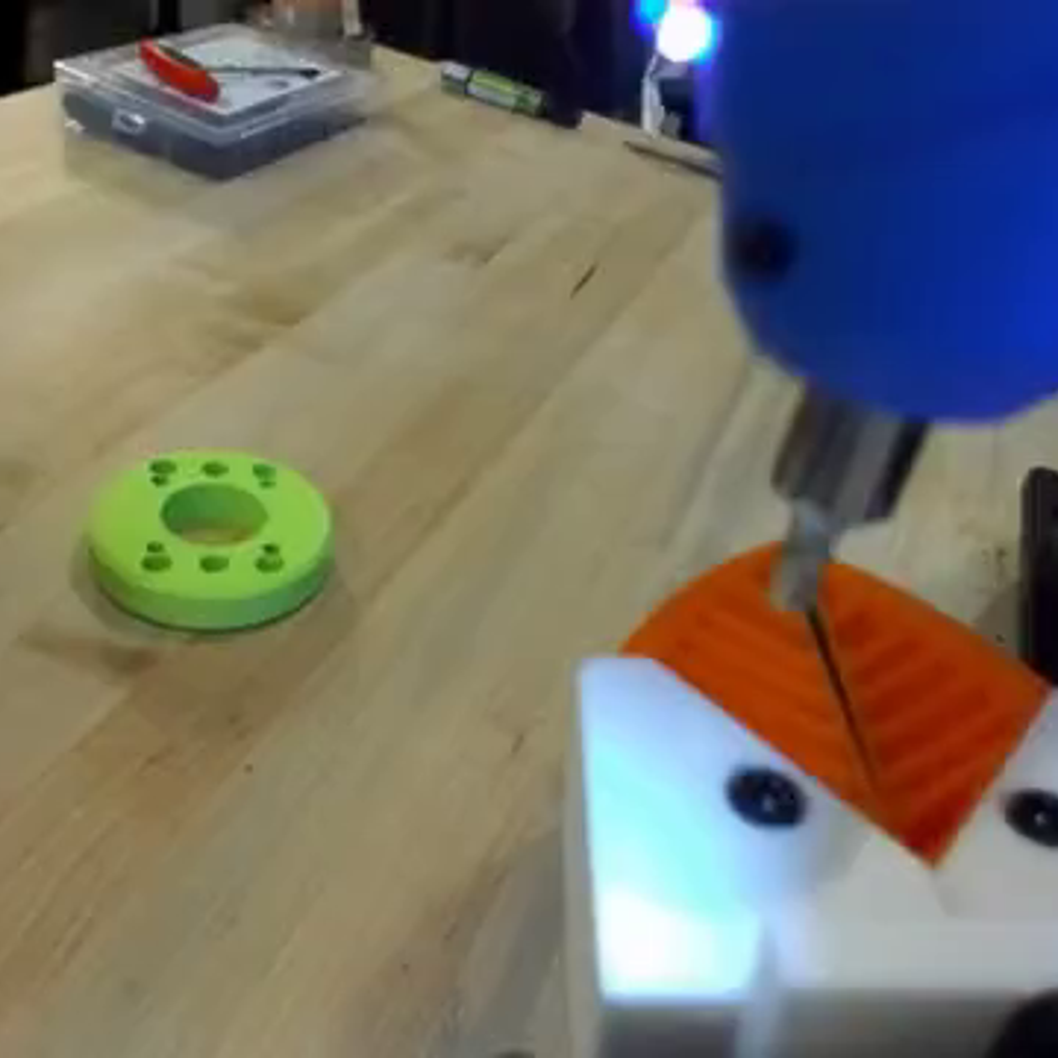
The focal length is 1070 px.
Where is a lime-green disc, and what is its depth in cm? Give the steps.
Pixel: (213, 518)
Endpoints: (89, 540), (330, 540)
Apparent span = 330 - 89 = 241 px
Physical span: about 8.4 cm
Depth = focal length * physical span / apparent span = 1070 * 8.4 / 241 = 37.3 cm
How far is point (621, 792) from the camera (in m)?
0.116
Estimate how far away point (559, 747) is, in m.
0.365
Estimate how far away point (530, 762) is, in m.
0.359
